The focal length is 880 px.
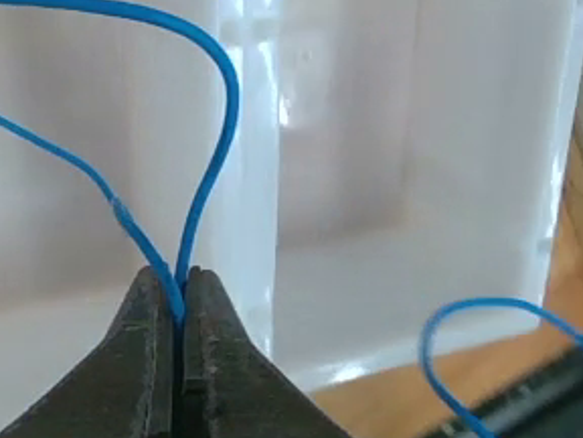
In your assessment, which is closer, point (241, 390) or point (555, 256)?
point (241, 390)

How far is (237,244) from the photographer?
0.256 metres

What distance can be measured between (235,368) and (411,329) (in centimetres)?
22.2

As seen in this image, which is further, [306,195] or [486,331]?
[306,195]

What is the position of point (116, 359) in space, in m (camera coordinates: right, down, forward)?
(-0.020, 0.016, 0.099)

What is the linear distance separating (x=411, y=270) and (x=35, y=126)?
0.154 meters

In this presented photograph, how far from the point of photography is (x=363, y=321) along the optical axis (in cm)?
31.4

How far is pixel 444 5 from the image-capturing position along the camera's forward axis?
13.07 inches

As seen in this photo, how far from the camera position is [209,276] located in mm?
135

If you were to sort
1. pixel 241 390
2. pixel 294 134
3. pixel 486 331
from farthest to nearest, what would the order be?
pixel 294 134 > pixel 486 331 > pixel 241 390

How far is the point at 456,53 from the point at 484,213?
0.197 ft

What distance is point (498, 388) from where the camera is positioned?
0.469 metres

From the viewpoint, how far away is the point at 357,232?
0.381m

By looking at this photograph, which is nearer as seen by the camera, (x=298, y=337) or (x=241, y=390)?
(x=241, y=390)

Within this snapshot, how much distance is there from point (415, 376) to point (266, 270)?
0.192 m

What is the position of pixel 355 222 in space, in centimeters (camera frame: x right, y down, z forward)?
(2.6, 0.1, 37.8)

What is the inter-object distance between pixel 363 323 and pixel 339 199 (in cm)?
7.2

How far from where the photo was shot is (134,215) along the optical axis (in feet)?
1.048

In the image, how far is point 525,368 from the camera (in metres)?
0.473

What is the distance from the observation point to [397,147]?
1.222 ft

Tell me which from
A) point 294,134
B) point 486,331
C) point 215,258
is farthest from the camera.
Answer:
point 294,134

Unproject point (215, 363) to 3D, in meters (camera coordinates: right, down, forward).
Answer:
(-0.009, 0.016, 0.099)

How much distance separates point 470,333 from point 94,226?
0.141 meters
